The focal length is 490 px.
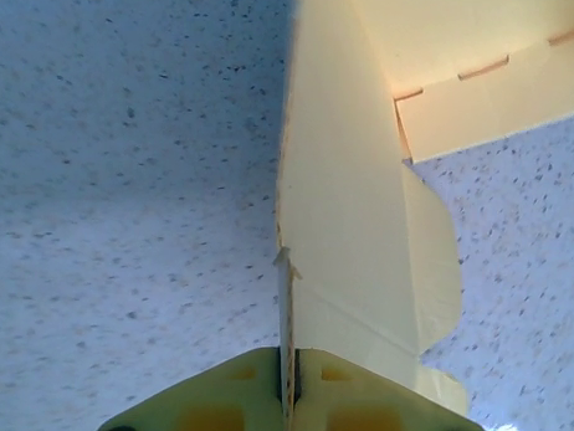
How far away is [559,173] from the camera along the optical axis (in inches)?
11.15

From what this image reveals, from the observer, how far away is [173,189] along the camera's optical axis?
25.3 cm

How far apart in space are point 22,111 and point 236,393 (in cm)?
23.1

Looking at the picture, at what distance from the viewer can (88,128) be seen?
9.85 inches

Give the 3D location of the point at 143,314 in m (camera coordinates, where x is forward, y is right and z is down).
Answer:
(0.245, -0.072, 0.050)

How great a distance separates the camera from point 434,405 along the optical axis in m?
0.069

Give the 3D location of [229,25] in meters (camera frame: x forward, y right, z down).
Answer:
(0.266, -0.032, -0.106)

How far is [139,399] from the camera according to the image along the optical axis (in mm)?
240

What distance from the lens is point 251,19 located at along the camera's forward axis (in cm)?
26.8

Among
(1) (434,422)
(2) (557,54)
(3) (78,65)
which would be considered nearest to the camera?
(1) (434,422)

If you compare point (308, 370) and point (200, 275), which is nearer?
point (308, 370)

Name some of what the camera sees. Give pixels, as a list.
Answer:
- box (352, 188)

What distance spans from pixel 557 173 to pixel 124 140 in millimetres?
246

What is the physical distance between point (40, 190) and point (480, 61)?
0.758 feet

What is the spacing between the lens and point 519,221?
0.277m

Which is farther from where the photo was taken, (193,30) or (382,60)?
(193,30)

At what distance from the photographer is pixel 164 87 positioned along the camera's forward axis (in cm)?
25.8

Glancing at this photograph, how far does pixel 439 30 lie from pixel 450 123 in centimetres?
4.9
